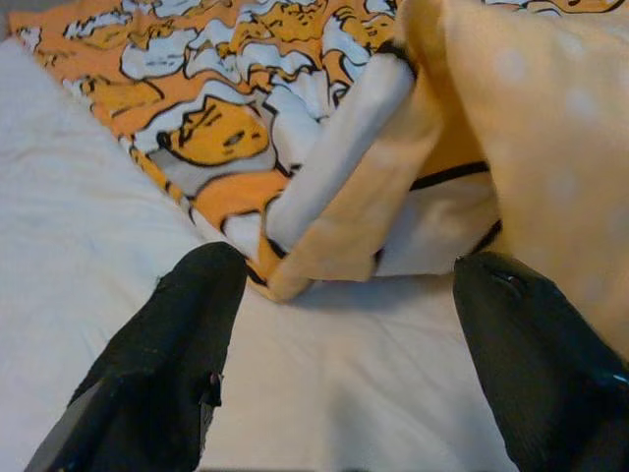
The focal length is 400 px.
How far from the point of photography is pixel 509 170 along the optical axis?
5.75 inches

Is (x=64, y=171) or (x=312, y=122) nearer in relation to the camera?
(x=312, y=122)

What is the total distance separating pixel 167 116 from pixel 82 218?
16.2 centimetres

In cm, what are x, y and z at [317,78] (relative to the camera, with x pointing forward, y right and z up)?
(46.7, 0.2, 18.8)

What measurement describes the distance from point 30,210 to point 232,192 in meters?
0.229

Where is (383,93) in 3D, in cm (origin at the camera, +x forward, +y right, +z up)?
(15.4, 2.6, 5.6)

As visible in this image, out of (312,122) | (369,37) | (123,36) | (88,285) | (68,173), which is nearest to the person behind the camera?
(88,285)

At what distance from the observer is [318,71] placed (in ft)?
1.586

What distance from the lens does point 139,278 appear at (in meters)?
0.322

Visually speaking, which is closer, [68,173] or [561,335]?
[561,335]

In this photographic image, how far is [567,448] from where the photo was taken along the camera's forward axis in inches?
2.39

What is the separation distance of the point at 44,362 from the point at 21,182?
26.6 cm

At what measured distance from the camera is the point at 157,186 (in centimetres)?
40.1

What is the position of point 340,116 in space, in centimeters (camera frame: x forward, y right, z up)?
(17.1, 1.0, 5.2)

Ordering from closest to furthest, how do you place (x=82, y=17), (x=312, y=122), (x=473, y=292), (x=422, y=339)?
(x=473, y=292), (x=422, y=339), (x=312, y=122), (x=82, y=17)

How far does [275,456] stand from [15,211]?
377mm

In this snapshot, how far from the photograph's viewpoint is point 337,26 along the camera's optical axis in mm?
554

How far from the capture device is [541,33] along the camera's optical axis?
0.142m

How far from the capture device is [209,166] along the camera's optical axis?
0.389m

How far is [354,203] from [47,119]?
54.9 cm

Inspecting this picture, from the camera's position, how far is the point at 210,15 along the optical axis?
2.399ft

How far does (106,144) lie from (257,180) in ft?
0.797

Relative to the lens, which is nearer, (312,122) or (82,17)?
(312,122)
